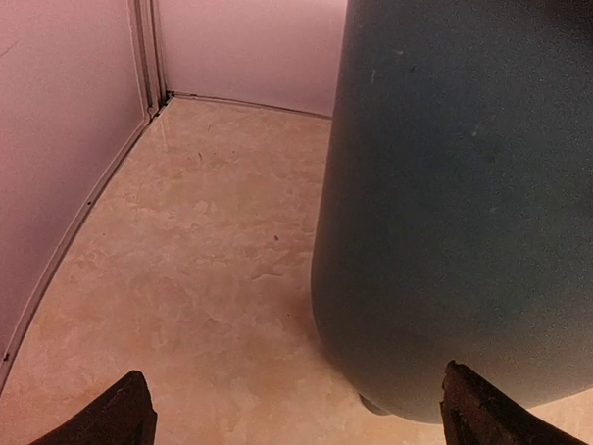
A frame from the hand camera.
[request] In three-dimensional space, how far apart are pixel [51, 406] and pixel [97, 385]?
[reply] I get 4.7 cm.
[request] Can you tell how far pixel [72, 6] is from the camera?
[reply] 25.7 cm.
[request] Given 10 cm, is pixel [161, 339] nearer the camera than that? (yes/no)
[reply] no
